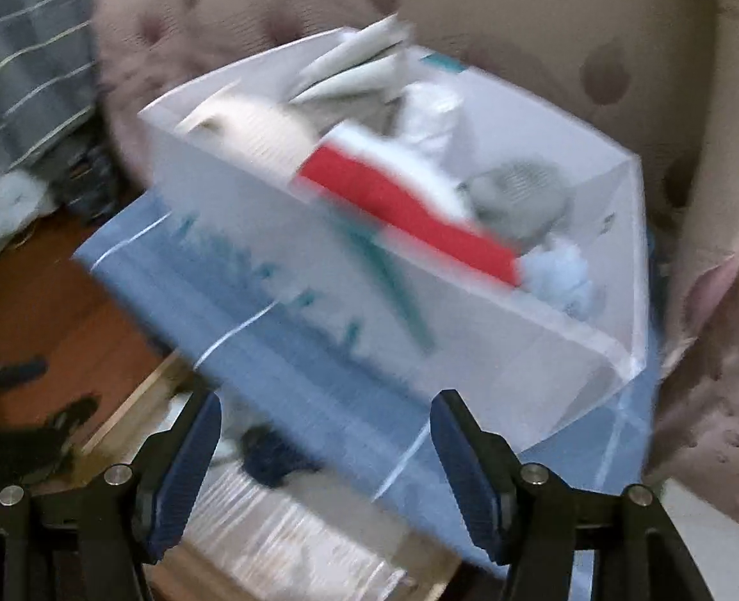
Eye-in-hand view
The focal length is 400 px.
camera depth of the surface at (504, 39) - 349 millimetres.
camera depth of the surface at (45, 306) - 757 millimetres.
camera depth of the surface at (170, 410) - 414 millimetres.
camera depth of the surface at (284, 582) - 337 millimetres.
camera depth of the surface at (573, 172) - 300 millimetres.
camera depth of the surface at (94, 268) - 245 millimetres.
